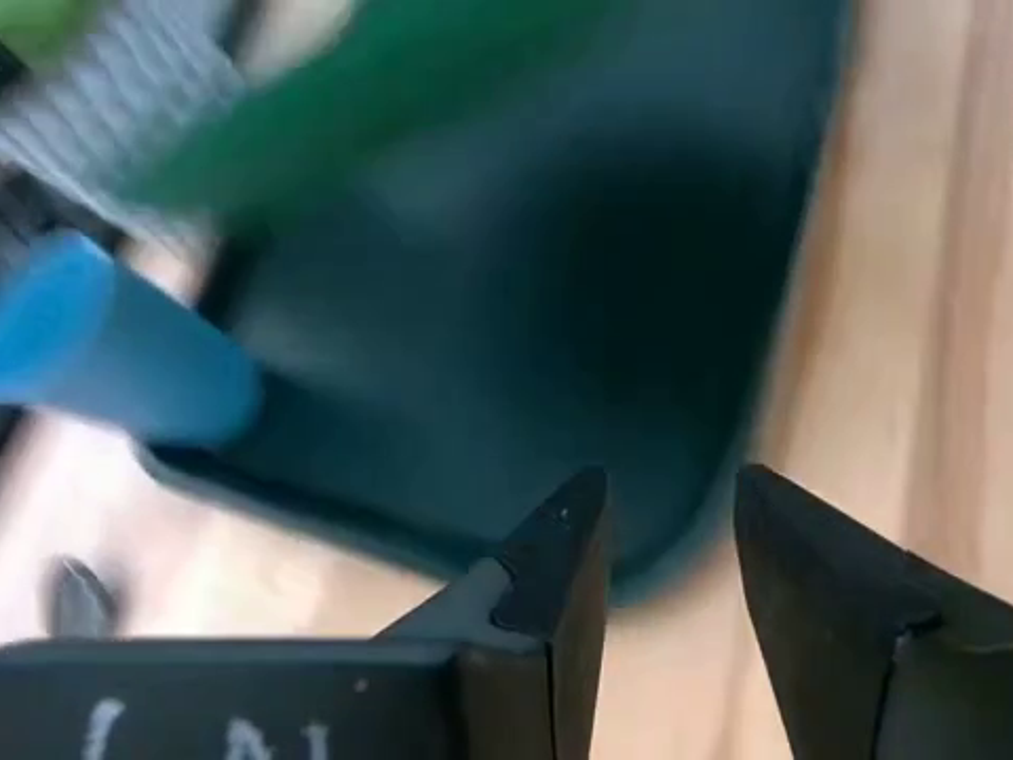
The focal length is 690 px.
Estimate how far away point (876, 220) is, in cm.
28.6
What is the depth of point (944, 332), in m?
0.257
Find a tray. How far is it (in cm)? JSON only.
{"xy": [503, 309], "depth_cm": 34.1}
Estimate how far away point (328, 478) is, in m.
0.340
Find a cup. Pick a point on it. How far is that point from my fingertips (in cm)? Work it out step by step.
Where the fingertips would meet: at (672, 506), depth ≈ 11.0 cm
Cup: at (81, 345), depth ≈ 28.6 cm
Ahead = object depth − fingertip depth = 28.6 − 11.0 = 17.6 cm
Right of the fingertips ≈ -23.4 cm
Down from the fingertips ≈ -3.7 cm
Total distance = √(ahead² + right² + down²) = √(17.6² + (-23.4)² + (-3.7)²) = 29.5 cm
